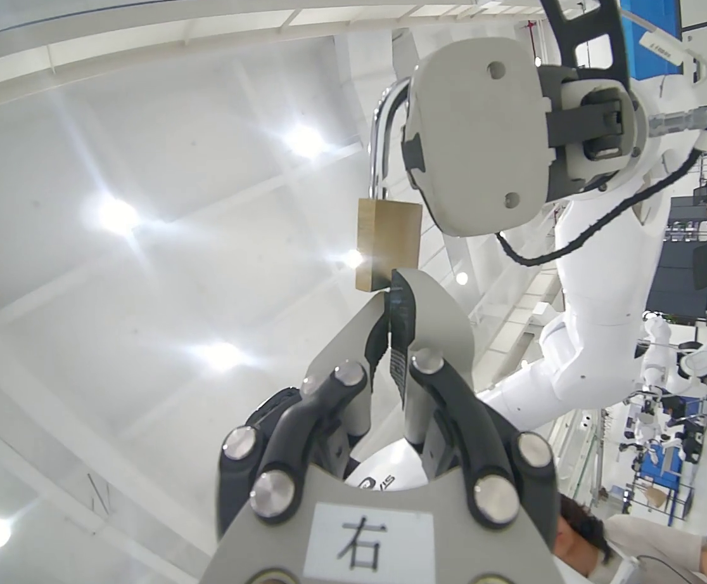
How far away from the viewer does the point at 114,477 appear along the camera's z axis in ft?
9.197

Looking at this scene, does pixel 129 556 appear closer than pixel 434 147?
No

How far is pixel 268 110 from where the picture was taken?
313.0 cm

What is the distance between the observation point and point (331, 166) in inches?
140.20

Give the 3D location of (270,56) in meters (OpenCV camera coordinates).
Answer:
(-0.844, -2.424, 3.042)

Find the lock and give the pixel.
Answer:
[388,246]

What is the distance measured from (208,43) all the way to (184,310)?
2335 mm

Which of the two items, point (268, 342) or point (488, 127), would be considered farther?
point (268, 342)

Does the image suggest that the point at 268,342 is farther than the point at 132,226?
Yes

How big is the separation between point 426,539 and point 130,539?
4.410m

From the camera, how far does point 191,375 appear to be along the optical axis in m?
3.096

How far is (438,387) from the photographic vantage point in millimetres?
78

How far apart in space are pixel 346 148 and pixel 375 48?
111.0 centimetres

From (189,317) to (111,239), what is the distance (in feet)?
3.092

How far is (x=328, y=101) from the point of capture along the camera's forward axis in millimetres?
3417

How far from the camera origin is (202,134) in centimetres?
286.3

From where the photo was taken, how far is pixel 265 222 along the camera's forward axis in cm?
332.3

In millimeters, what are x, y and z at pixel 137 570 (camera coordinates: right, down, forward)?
(-2270, 2897, 3002)
